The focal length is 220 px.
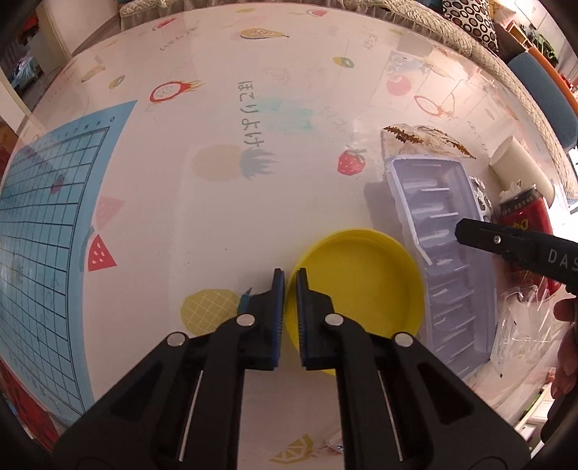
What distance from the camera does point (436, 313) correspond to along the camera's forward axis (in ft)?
0.430

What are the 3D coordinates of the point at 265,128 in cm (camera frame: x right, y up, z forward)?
(-1.9, 7.6, 15.9)

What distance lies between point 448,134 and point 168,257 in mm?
288

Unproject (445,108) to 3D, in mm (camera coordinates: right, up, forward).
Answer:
(196, 150, 202)

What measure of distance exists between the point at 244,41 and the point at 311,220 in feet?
0.790

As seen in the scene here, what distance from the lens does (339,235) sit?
125 millimetres

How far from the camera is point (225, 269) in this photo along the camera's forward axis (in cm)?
12.8

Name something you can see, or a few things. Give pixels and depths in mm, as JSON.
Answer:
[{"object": "bench", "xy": [217, 202], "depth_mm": 139}, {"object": "yellow lid", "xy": [356, 282], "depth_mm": 128}]

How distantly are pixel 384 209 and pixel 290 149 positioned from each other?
80mm

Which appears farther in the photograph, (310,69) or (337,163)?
(310,69)

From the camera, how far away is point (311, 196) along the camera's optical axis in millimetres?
146

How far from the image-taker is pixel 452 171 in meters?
0.150

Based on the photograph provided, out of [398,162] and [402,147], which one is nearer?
[398,162]

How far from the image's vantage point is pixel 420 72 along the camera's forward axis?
22.2cm

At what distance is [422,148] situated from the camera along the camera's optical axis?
159 millimetres

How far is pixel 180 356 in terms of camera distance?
5.8 centimetres

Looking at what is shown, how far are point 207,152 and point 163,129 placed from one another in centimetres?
5.3

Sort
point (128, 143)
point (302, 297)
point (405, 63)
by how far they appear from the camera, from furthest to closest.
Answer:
point (405, 63) → point (128, 143) → point (302, 297)
